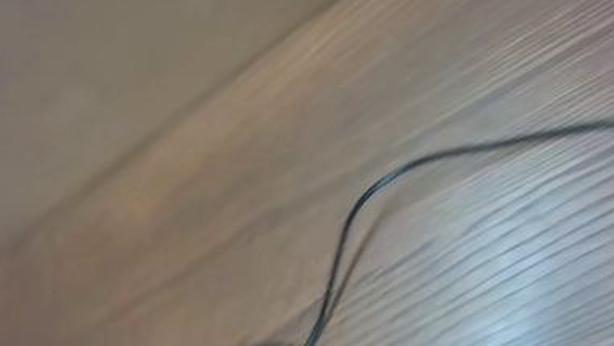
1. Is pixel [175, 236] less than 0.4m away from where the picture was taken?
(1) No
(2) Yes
(1) No
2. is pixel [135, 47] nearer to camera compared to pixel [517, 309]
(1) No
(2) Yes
(1) No
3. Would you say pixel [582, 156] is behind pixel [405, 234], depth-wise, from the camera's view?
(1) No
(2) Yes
(1) No
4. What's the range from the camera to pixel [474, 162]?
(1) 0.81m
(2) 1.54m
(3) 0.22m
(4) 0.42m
(4) 0.42m
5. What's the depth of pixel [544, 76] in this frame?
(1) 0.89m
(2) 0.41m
(2) 0.41m
